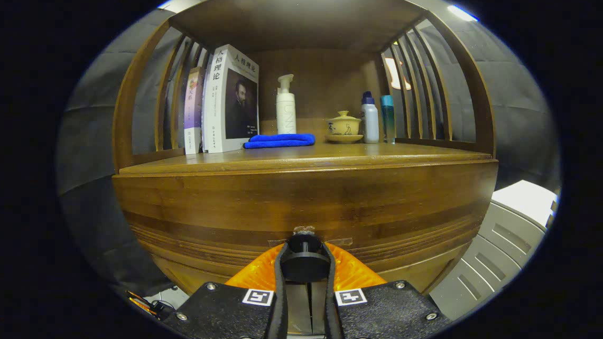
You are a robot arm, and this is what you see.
Could you figure out which of the round black knob near (304, 262) and the point at (406, 140) is farther away? Return JSON.
Answer:
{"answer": "point at (406, 140)"}
Find the depth of the point at (328, 224). Measure in cm. No need to be exact. Return JSON.
Answer:
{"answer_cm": 14}
At what distance from the camera does the white pump bottle near (286, 106) appear? Measure in cm. No need to be exact. Return JSON.
Answer:
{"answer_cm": 35}
What's the straight distance from the saucer near (344, 139) over to the folded blue cloth near (280, 140)? Measure in cm. No need to be exact. Return JSON.
Answer:
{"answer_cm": 13}
Does the countertop near (305, 159) appear deeper in the image than the saucer near (344, 139)? Return JSON.
Answer:
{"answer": false}
checking depth order, the point at (229, 248) or the point at (205, 79) nearer the camera? Return JSON.
Answer:
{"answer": "point at (229, 248)"}
I need to know which is nearer the camera, the folded blue cloth near (280, 140) or the point at (325, 173). Return JSON.
Answer:
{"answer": "point at (325, 173)"}
